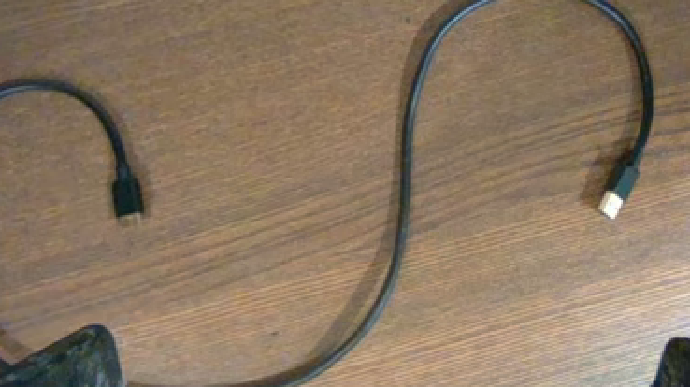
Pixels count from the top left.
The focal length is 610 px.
Input: How far apart, point to point, are the black plug at (131, 206) and the surface at (32, 159)? Answer in a sentence.
Output: That's roughly 67 millimeters.
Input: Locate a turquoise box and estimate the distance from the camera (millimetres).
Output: I'd need a view that shows the turquoise box, and this one doesn't.
